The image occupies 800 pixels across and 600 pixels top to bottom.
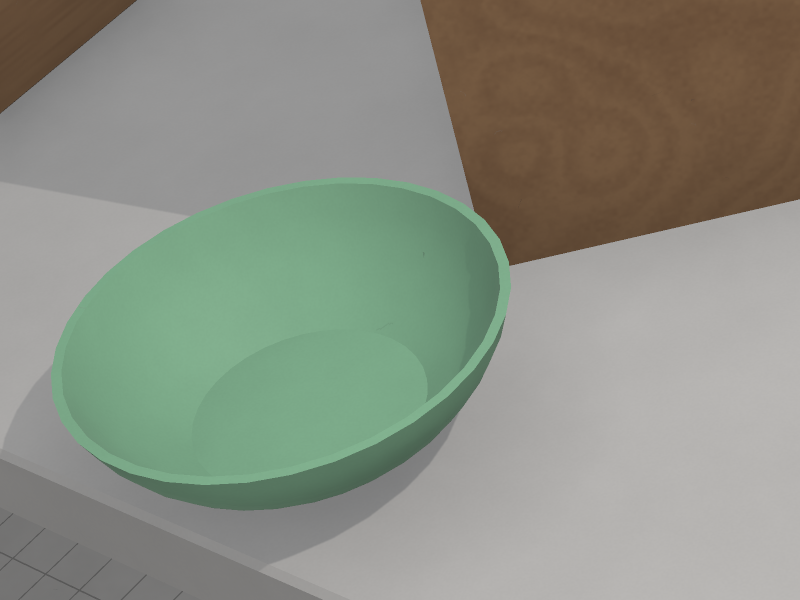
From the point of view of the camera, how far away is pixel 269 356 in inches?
24.06

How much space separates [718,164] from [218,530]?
7.13 inches

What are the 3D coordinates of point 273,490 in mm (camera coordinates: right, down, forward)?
(-32, 48, 523)

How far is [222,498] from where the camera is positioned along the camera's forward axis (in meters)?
0.527

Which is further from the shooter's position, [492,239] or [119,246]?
[119,246]

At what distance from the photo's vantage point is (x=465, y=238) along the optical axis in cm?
58.7

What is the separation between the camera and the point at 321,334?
2.013 feet

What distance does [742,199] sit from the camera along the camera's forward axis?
2.025ft

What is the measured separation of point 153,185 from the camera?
706mm

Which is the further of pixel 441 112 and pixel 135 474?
pixel 441 112

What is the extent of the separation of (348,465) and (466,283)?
0.087 m

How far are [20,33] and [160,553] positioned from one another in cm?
25.8

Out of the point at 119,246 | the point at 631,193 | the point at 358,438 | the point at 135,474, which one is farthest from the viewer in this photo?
the point at 119,246

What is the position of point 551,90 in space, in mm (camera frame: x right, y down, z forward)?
(43, -59, 590)

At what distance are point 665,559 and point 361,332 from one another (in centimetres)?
13.3

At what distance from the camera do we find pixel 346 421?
0.580m

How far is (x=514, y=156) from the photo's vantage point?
602 millimetres
